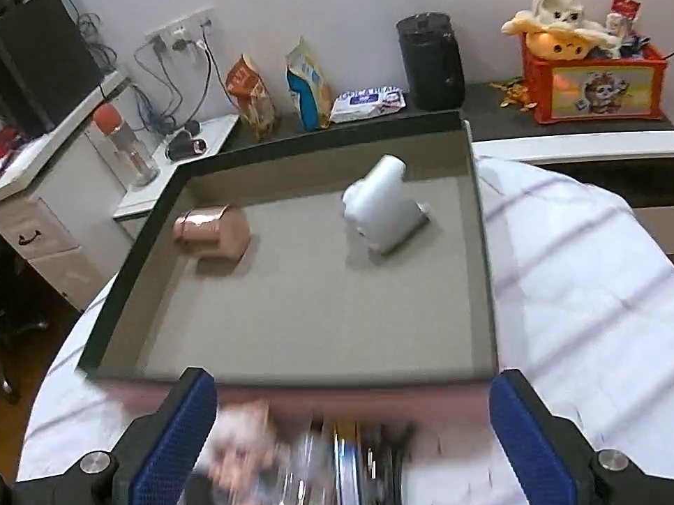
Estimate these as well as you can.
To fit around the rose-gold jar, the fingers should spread 42 mm.
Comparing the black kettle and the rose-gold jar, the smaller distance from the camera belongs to the rose-gold jar.
